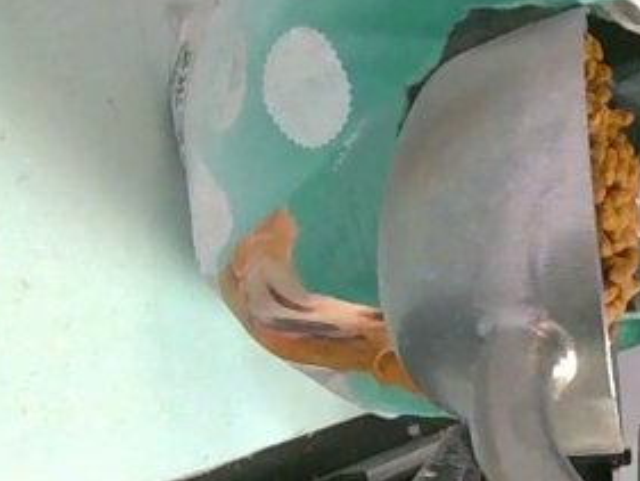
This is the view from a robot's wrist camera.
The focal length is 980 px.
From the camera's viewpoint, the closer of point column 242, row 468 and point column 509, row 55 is point column 509, row 55.
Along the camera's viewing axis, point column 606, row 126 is 195 mm out.
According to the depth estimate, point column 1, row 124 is 471 mm from the camera.
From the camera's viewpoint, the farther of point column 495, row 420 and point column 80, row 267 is point column 80, row 267.
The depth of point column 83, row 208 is 497 mm.
